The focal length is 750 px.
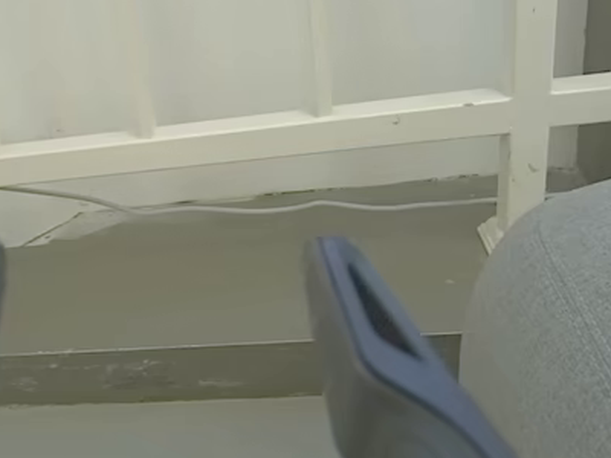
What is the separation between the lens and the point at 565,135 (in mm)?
1032

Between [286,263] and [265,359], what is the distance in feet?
0.512

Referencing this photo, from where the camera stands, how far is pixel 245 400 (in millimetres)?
822

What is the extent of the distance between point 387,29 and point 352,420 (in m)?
0.991

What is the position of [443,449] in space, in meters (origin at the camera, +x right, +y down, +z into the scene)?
(0.013, 0.022, 0.080)

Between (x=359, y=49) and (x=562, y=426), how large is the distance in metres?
0.735

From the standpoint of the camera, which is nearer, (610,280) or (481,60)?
(610,280)

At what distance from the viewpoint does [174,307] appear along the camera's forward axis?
0.862m

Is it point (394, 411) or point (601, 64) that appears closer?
point (394, 411)

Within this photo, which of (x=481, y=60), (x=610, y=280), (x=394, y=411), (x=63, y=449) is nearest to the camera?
(x=394, y=411)

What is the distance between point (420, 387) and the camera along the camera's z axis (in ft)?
0.285

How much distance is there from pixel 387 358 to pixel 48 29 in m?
1.024

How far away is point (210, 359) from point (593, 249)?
0.452 meters

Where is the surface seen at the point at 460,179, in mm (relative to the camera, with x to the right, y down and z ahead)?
(201, -68, 1063)

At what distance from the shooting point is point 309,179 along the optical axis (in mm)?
1082

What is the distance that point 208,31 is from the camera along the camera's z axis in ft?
3.355

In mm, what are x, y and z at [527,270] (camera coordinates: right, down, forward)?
(126, 24, 477)

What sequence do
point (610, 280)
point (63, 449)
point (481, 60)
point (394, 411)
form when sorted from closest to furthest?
point (394, 411) < point (610, 280) < point (63, 449) < point (481, 60)

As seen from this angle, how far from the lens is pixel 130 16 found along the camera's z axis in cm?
76.2

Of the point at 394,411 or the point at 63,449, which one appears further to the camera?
the point at 63,449

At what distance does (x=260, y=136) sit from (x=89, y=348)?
0.988 feet

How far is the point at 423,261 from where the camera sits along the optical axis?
90.5 cm

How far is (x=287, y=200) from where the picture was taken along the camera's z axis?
1065 mm
